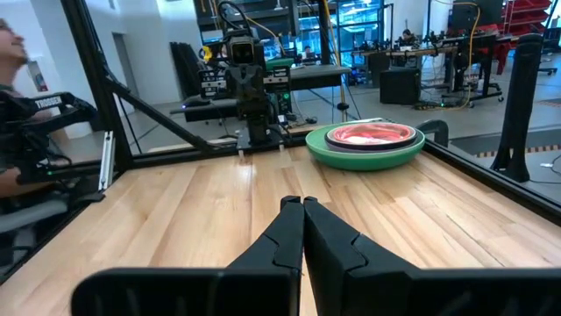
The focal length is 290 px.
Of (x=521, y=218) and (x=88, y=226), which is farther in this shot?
(x=88, y=226)

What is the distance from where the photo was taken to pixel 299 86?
3.920 ft

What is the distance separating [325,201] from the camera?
1.560 feet

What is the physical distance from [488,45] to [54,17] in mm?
6409

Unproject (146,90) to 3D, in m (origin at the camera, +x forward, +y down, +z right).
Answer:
(5.402, -1.329, -2.520)

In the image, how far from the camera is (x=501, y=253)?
322mm

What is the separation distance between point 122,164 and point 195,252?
45.7 cm

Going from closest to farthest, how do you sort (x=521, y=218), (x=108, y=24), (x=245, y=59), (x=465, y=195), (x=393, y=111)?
(x=521, y=218) < (x=465, y=195) < (x=245, y=59) < (x=393, y=111) < (x=108, y=24)

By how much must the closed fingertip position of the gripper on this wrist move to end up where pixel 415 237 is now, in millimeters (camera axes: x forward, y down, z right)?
(255, 80, 165)

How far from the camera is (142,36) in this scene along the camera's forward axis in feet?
16.71

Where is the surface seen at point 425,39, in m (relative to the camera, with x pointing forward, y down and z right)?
(4.523, -1.946, 2.351)

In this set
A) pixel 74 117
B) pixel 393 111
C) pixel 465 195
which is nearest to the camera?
pixel 465 195

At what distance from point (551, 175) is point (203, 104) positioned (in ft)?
8.38

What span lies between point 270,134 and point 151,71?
17.501ft

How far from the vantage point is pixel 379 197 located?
0.47 metres

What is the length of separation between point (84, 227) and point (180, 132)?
1.037 ft

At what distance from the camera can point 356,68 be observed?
5.44 meters

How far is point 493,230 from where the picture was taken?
0.36 metres

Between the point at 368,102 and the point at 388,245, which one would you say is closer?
the point at 388,245

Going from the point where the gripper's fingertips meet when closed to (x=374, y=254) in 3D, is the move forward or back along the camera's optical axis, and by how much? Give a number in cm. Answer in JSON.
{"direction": "back", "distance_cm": 4.4}

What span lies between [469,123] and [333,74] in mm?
3168

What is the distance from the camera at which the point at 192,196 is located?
55.1 cm

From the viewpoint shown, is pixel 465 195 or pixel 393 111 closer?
pixel 465 195

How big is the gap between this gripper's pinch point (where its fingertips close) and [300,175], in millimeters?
477

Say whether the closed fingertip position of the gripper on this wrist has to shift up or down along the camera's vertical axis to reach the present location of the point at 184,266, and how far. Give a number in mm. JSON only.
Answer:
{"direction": "down", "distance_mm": 117}

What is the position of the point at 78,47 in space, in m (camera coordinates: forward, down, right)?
(0.637, -0.255, -0.453)

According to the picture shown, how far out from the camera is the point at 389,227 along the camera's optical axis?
15.36 inches
